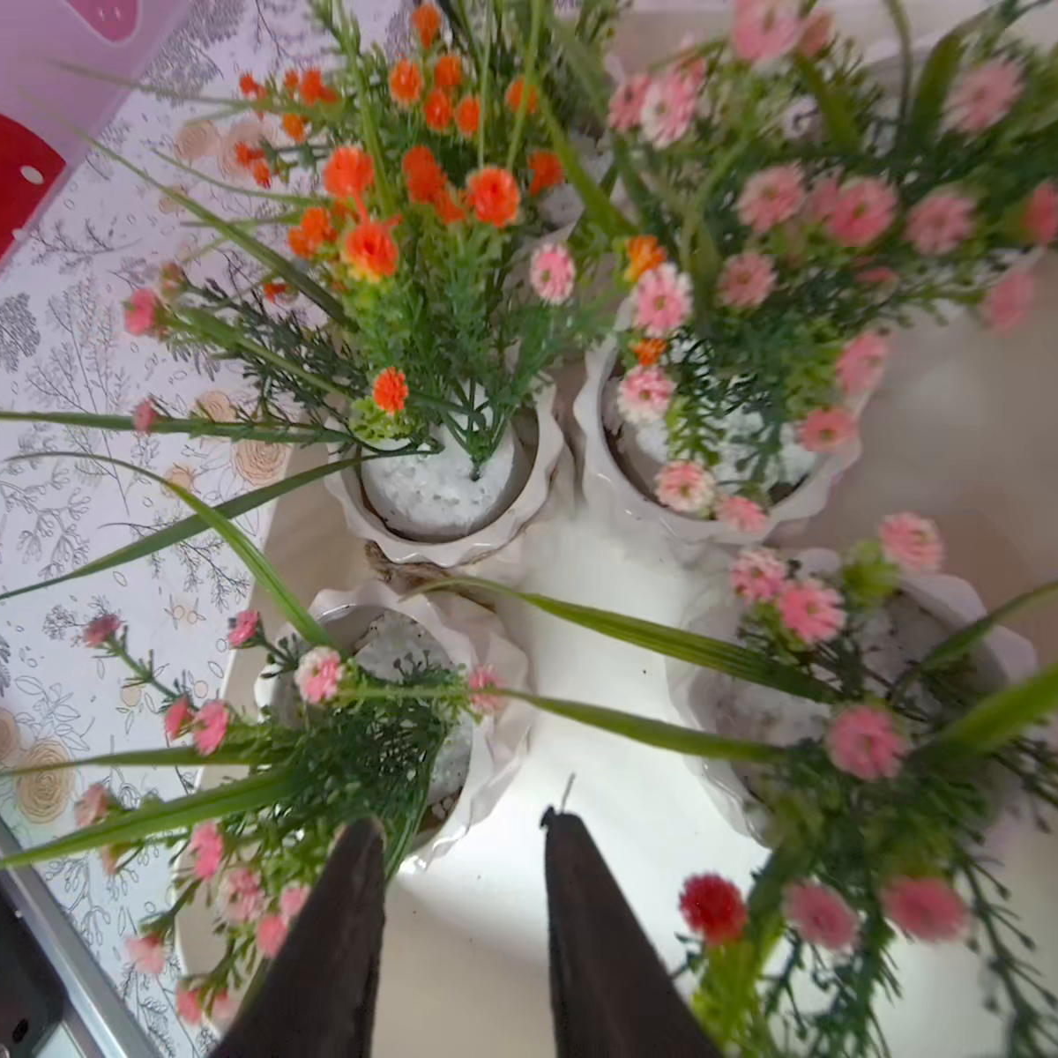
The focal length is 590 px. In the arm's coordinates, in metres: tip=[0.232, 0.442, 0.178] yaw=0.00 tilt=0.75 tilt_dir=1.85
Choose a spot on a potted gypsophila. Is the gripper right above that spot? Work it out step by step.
Potted gypsophila: pixel (842, 196)
Spot straight below the gripper: (557, 750)
Gap right in the image ≈ 0.070 m
Gap up in the image ≈ 0.108 m
Image right, in the arm's axes = (cos(yaw), sin(yaw)) = (cos(0.00), sin(0.00)) = (1.000, 0.000)
Image up, in the arm's axes = (-sin(yaw), cos(yaw)) = (0.000, 1.000)
Move = gap right × image right + gap up × image up = 0.070 × (1.000, 0.000) + 0.108 × (0.000, 1.000) = (0.070, 0.108) m
Goal = tip + move = (0.232, 0.442) + (0.070, 0.108) = (0.302, 0.550) m
Length of the move = √(0.070² + 0.108²) = 0.129 m
Lined up (within 0.02 m)? 0.129 ≥ 0.02, so no
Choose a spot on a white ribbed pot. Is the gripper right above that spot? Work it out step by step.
White ribbed pot: pixel (613, 494)
Spot straight below the gripper: (557, 750)
Gap right in the image ≈ 0.027 m
Gap up in the image ≈ 0.082 m
Image right, in the arm's axes = (cos(yaw), sin(yaw)) = (cos(0.00), sin(0.00)) = (1.000, 0.000)
Image up, in the arm's axes = (-sin(yaw), cos(yaw)) = (0.000, 1.000)
Move = gap right × image right + gap up × image up = 0.027 × (1.000, 0.000) + 0.082 × (0.000, 1.000) = (0.027, 0.082) m
Goal = tip + move = (0.232, 0.442) + (0.027, 0.082) = (0.259, 0.524) m
Length of the move = √(0.027² + 0.082²) = 0.086 m
Lined up (within 0.02 m)? 0.086 ≥ 0.02, so no
